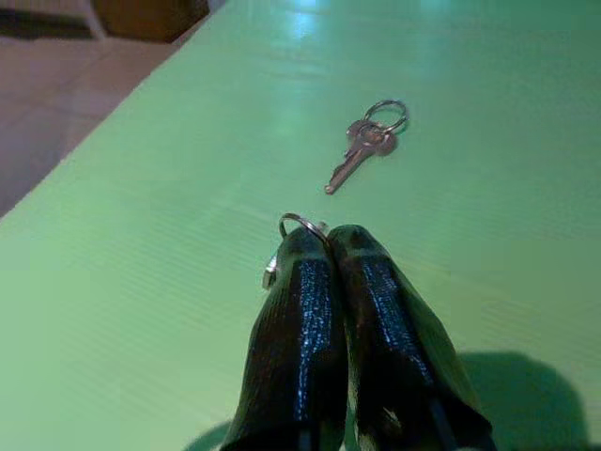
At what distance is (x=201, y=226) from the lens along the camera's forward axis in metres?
0.164

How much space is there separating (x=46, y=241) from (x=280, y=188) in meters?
0.105

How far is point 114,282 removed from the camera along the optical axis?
151 mm

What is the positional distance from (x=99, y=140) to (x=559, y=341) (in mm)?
225

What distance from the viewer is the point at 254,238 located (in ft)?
0.518

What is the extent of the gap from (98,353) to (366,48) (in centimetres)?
21.7

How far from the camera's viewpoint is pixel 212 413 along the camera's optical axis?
0.121m

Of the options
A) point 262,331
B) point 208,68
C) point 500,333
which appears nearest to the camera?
point 262,331

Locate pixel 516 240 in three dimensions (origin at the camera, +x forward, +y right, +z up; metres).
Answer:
(0.148, 0.083, -0.006)

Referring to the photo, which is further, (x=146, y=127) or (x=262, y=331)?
(x=146, y=127)

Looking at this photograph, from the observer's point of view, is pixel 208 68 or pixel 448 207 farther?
pixel 208 68

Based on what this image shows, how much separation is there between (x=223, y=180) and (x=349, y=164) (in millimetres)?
59

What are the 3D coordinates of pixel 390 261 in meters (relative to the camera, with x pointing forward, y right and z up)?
(0.077, 0.018, -0.007)

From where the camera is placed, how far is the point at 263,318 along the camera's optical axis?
0.070 meters

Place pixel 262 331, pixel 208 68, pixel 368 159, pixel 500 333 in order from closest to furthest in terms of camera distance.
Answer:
1. pixel 262 331
2. pixel 500 333
3. pixel 368 159
4. pixel 208 68

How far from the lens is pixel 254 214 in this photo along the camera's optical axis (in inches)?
6.50

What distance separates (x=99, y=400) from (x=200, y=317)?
0.041m

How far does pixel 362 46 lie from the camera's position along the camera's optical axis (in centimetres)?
23.8

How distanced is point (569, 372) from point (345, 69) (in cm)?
18.2

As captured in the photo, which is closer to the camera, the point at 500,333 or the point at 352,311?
the point at 352,311

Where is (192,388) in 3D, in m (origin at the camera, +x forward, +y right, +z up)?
(0.126, -0.036, -0.054)

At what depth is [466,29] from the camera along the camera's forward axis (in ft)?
0.793

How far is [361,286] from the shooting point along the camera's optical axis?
7.2 centimetres
